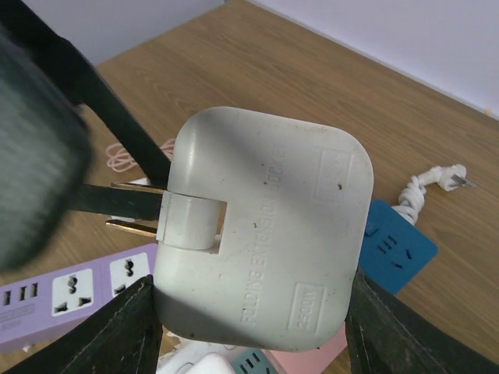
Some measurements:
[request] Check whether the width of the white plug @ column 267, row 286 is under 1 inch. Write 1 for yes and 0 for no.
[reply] 0
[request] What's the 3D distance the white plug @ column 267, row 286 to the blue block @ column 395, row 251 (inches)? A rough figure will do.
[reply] 7
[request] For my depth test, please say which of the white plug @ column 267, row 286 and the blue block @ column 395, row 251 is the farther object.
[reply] blue block
